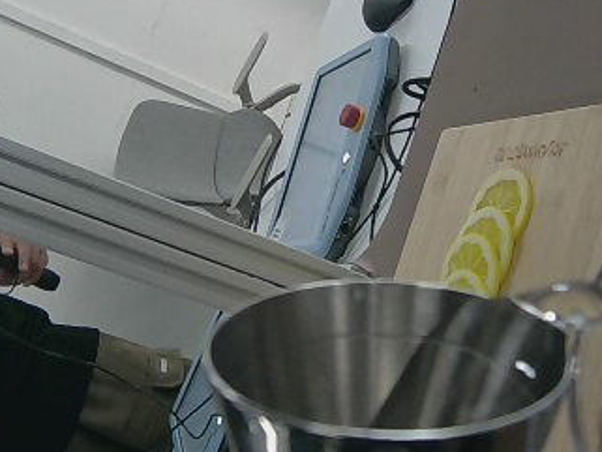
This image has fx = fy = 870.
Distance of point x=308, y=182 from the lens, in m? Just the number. 1.134
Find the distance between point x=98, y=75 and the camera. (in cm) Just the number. 250.5
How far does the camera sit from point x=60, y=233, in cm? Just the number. 59.9
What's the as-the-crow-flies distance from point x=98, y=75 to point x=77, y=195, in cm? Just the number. 199.8
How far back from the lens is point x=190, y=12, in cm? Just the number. 259.0
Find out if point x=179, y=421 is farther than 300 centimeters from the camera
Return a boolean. false
